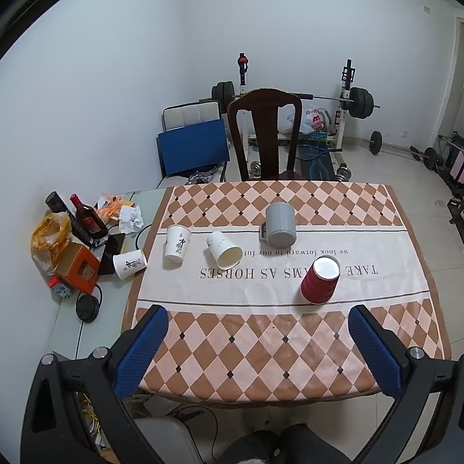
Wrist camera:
Where would you grab the bottle at x=87, y=221, its right or left side, to pull it out toward the nearest side edge of the image? Format: JSON
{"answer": "left"}
Which way should I slide the crop box to centre the orange box at x=77, y=268, right or left? Format: JSON
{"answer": "left"}
If I'm looking into the lens and want the red paper cup at x=319, y=280 moved next to the white paper cup at x=223, y=250, do I move it to my right or left? Format: JSON
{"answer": "right"}
Would pushing the bottle at x=87, y=221 to the right, as seen from the camera, move it toward the grey mug? Format: JSON
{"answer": "yes"}
Pushing the orange box at x=77, y=268 from its left side in the image, would it travel toward the edge or the middle of the photo? Format: JSON
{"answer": "the middle"}
